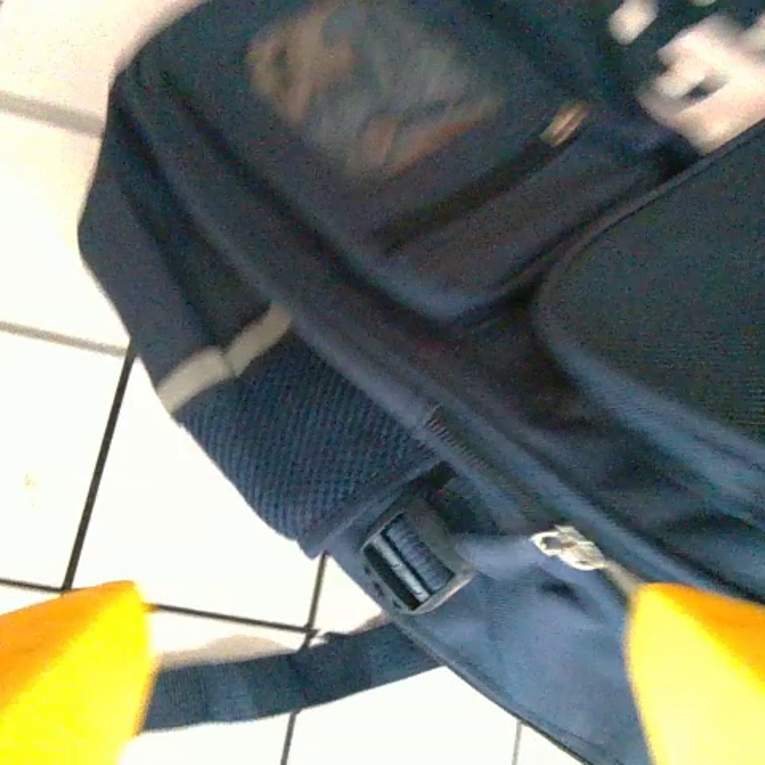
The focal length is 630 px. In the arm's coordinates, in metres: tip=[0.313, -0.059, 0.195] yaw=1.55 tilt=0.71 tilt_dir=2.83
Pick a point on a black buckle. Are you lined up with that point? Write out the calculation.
Black buckle: pixel (415, 558)
Going straight down, the gripper lands at: (283, 556)
Gap right in the picture ≈ 0.036 m
Gap up in the picture ≈ 0.003 m
Picture right, in the arm's axes = (cos(yaw), sin(yaw)) = (cos(1.55), sin(1.55)) = (0.021, 1.000)
Picture up, in the arm's axes = (-sin(yaw), cos(yaw)) = (-1.000, 0.021)
Move = gap right * picture right + gap up * picture up = 0.036 * (0.021, 1.000) + 0.003 * (-1.000, 0.021) = (-0.002, 0.036) m
New position = tip + move = (0.313, -0.059) + (-0.002, 0.036) = (0.311, -0.023) m
Length of the move = sqrt((-0.002)^2 + 0.036^2) = 0.036 m
Lined up (within 0.02 m)? 0.036 >= 0.02, so no
